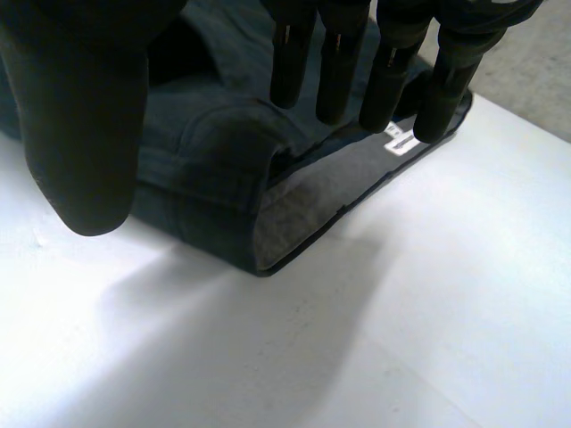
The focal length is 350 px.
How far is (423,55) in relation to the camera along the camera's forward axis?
583mm

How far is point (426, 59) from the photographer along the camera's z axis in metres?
0.581

